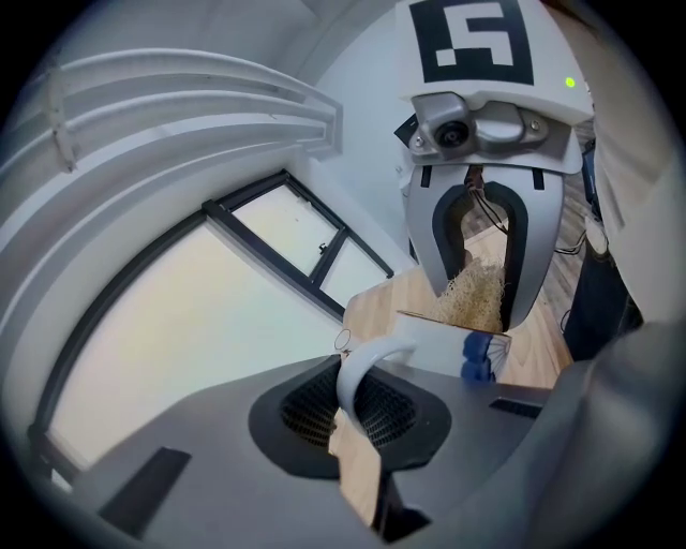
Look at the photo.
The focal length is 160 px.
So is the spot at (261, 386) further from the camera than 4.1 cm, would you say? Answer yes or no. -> yes
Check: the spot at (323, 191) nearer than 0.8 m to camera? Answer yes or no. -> no
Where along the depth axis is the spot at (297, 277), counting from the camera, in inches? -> 39.9 in
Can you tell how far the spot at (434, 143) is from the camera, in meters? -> 0.064 m
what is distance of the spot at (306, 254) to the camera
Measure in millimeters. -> 1217 mm
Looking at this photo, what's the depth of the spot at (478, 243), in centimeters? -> 42.7 cm
